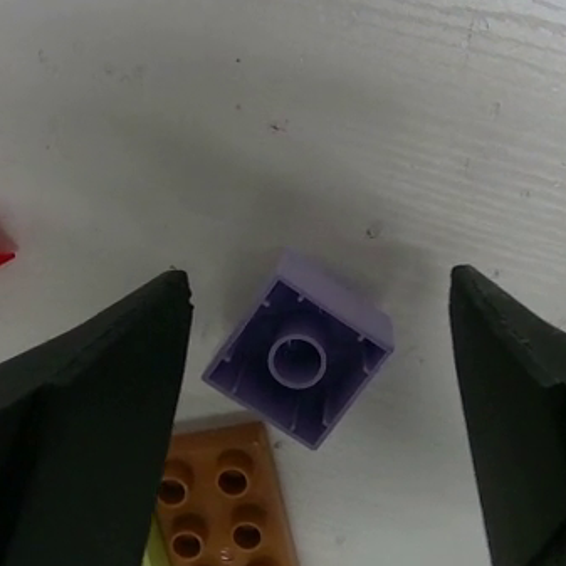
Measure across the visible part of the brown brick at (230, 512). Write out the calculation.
Real size ≈ 3.2 cm
Edge pixels: (162, 528), (283, 500)
Size in pixels = √((283 - 162)² + (528 - 500)²) = 124 px
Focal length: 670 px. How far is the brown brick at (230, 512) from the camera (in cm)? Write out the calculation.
Distance from the camera = focal length · real size / size in pixels = 670 · 3.2 / 124 = 17.3 cm
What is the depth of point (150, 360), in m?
0.12
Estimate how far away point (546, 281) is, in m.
0.17
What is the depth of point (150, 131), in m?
0.16
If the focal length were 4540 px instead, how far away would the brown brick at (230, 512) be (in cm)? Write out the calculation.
Distance from the camera = focal length · real size / size in pixels = 4540 · 3.2 / 124 = 117.2 cm
